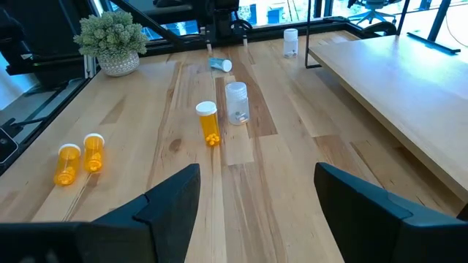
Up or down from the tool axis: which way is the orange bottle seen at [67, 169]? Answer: down
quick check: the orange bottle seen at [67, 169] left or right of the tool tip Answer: left
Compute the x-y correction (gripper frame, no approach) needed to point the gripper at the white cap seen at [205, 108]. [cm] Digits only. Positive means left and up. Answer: +5.4, -2.5
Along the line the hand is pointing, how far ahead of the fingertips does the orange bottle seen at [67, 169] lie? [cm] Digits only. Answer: 18.0
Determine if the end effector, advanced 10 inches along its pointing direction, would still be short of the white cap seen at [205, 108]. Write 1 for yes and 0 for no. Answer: 0
